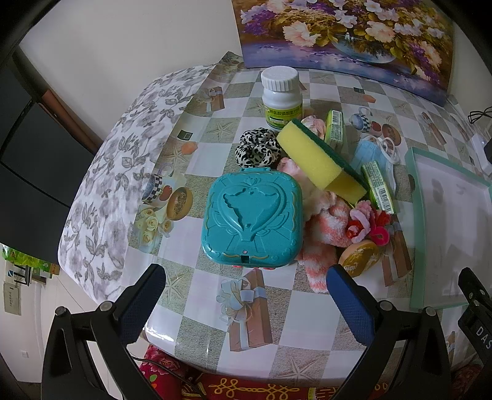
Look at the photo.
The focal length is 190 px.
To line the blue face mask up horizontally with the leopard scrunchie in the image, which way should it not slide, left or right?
right
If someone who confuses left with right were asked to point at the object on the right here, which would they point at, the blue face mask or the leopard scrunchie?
the leopard scrunchie
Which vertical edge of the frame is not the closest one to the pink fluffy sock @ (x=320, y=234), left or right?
left
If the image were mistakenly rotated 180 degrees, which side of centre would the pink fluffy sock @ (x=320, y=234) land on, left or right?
left
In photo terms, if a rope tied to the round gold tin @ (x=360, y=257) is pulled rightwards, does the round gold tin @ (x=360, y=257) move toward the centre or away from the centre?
away from the centre
